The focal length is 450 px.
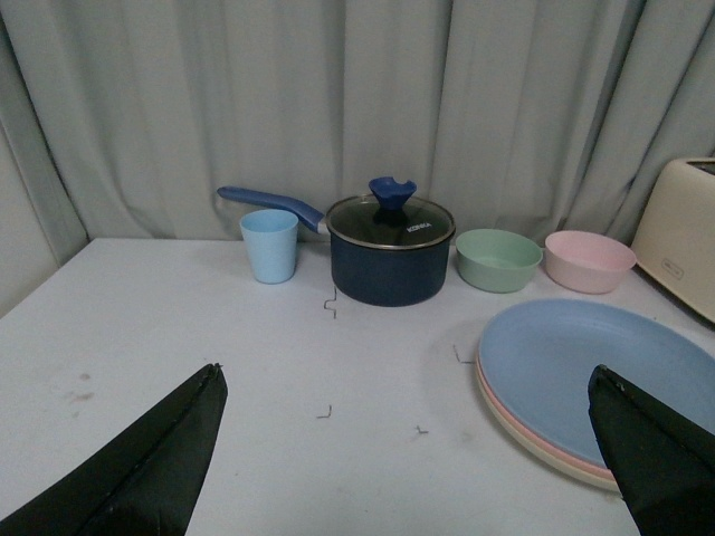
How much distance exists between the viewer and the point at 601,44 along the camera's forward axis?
20.74 inches

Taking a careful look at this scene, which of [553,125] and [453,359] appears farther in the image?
[553,125]

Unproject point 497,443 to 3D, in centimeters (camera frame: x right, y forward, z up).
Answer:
(12.3, 38.8, -14.8)

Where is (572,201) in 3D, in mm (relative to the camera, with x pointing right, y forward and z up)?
(327, 673, 111)

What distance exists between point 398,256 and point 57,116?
483mm

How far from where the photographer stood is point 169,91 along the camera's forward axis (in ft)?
1.816

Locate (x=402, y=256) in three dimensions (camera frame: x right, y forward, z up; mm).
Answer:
(53, 521, 21)

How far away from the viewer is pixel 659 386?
1.431 ft

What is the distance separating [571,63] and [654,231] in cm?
26.6

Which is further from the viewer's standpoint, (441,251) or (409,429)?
(441,251)

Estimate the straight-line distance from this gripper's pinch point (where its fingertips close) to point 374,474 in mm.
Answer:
300

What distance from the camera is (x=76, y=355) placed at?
490 mm

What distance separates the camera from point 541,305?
0.504 metres

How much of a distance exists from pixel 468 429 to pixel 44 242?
0.609m

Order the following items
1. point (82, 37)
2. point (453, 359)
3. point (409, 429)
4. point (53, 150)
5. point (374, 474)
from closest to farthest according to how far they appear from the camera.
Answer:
point (374, 474)
point (409, 429)
point (453, 359)
point (82, 37)
point (53, 150)

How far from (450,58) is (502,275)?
27.7 centimetres

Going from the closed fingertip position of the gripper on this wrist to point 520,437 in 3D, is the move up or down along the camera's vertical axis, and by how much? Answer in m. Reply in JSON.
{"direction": "down", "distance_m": 0.114}

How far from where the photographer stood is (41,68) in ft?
1.784

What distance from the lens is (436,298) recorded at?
59.4 cm

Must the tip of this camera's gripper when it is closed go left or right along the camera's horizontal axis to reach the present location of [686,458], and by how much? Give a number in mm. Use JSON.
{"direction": "right", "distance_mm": 46}

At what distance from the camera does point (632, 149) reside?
0.609m

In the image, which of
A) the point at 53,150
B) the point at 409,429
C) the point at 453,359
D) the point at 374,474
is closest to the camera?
the point at 374,474

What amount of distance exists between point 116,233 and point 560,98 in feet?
2.251

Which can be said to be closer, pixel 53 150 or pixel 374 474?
pixel 374 474

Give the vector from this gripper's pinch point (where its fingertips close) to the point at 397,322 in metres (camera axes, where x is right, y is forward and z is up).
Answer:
(0.040, 0.446, -0.037)

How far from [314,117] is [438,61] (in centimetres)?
17.0

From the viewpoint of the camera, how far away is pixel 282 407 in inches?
16.87
